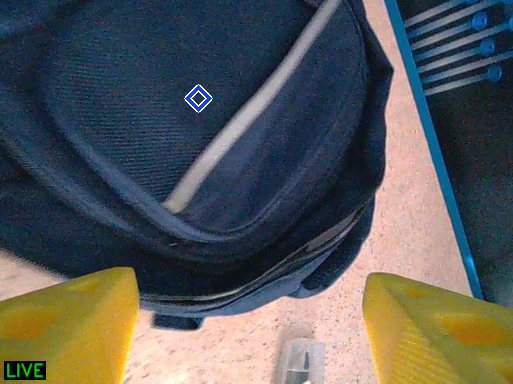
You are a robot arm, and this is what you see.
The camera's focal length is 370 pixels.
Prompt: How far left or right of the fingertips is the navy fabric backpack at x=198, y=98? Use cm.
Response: 3.2cm left

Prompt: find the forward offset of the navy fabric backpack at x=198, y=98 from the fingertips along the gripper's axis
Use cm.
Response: 14.4cm

